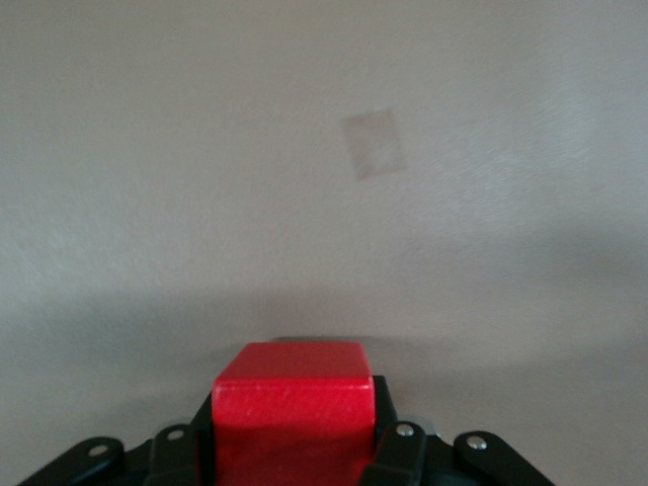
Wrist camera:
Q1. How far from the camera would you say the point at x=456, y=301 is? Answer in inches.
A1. Around 6.6 inches.

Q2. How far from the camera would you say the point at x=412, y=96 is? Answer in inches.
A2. Around 6.7 inches.

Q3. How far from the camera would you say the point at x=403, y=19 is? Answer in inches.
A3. Around 6.7 inches.

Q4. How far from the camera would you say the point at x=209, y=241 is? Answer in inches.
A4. Around 6.7 inches.

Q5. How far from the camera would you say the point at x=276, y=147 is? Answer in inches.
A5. Around 6.7 inches.

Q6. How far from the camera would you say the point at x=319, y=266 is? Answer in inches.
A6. Around 6.7 inches.

